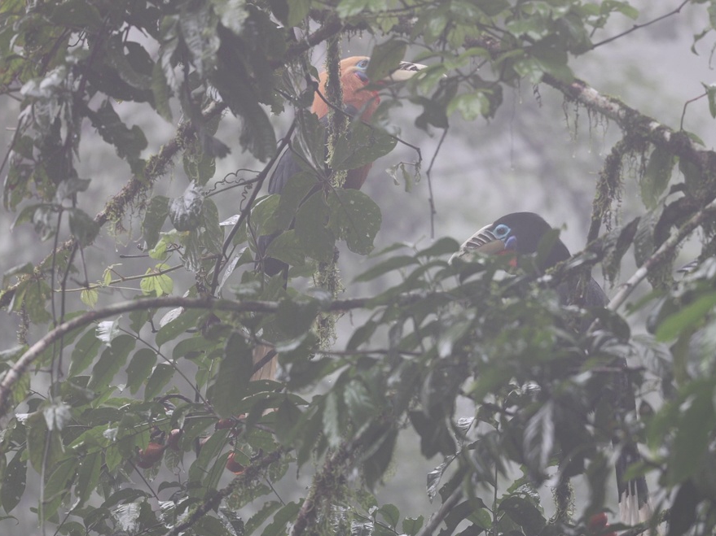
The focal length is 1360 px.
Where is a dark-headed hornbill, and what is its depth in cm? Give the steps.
Location: (592, 296)
Edge pixels: (511, 215), (648, 515)
Size in the image = √((648 − 511)² + (515 − 215)²) = 330 px
Physical size ≈ 88.0 cm
Depth = focal length × physical size / size in the image = 1360 × 88.0 / 330 = 362.7 cm
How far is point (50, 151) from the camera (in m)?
2.285
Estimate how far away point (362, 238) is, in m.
2.633
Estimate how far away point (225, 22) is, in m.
2.185
